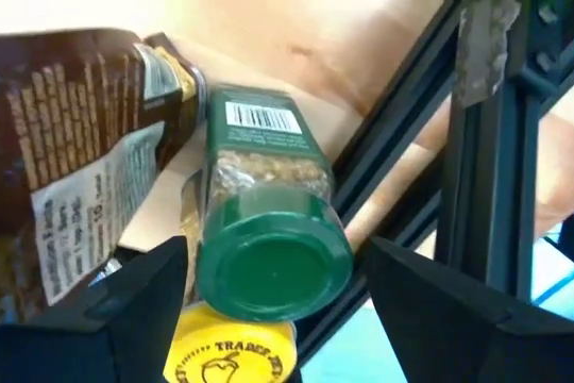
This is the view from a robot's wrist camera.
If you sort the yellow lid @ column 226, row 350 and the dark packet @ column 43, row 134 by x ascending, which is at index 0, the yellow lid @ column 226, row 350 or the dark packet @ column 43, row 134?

The dark packet

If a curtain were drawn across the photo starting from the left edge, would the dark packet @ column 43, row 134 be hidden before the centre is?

Yes

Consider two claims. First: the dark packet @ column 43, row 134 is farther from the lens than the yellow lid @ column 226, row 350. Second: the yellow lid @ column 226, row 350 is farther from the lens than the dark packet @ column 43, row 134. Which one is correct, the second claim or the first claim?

The second claim

